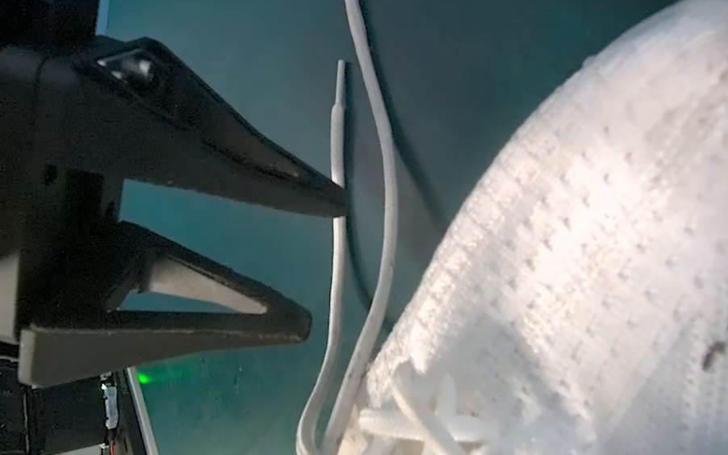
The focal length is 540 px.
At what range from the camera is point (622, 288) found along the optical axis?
0.334 feet

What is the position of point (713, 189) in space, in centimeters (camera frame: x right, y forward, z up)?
(5.7, 8.8, 0.6)

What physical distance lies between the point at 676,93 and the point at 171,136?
0.102 meters

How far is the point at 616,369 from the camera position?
0.332ft

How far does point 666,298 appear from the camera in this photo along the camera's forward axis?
0.094m

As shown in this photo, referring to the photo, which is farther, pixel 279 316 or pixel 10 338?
pixel 279 316

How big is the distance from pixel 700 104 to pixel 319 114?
164 millimetres

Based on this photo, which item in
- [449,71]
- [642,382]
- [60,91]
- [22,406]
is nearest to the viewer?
[642,382]

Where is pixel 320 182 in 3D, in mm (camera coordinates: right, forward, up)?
(-12, 149, 11)

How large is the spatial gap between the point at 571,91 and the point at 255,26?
21.6 cm

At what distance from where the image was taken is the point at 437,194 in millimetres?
174

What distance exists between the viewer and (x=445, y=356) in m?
0.120

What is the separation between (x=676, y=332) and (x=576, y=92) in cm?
4.4

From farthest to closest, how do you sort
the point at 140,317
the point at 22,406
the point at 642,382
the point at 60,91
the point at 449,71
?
the point at 22,406
the point at 449,71
the point at 140,317
the point at 60,91
the point at 642,382

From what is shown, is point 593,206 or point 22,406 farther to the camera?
point 22,406

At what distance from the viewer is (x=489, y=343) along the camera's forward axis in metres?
0.120

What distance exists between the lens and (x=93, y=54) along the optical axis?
14.0 centimetres

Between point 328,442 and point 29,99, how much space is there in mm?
99

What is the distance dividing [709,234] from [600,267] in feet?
0.069

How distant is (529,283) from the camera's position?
0.118m

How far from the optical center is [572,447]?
4.11 inches

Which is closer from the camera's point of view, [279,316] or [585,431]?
[585,431]

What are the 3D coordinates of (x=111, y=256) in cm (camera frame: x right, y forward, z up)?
(-7.8, 16.7, -0.8)
